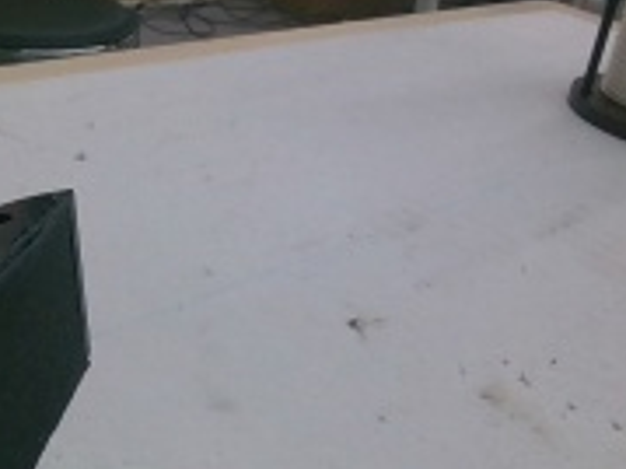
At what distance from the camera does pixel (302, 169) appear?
358 mm.
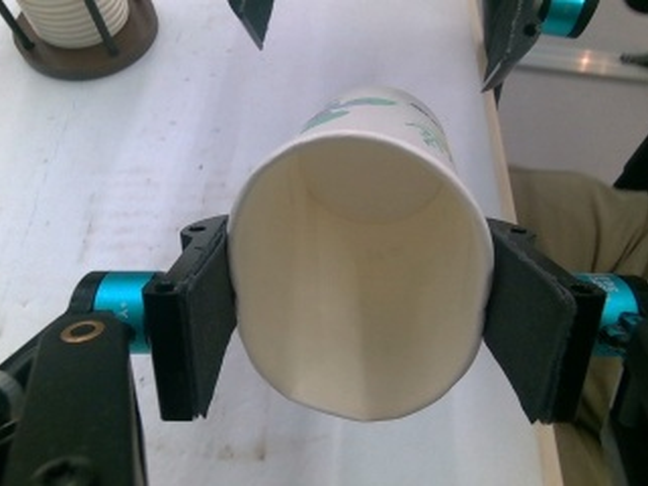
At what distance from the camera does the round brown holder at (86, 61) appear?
318 mm.
